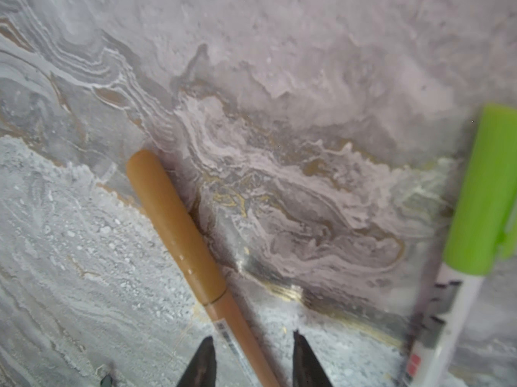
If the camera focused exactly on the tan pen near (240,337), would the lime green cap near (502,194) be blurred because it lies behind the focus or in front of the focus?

In front of the focus

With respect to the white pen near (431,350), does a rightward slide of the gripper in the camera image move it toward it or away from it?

Toward it

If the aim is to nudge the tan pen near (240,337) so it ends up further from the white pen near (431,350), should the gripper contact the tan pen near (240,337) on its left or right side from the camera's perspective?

Right

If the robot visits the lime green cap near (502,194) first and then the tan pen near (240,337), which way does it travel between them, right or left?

Left

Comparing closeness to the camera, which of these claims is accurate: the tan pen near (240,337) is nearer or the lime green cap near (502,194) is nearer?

The lime green cap is nearer

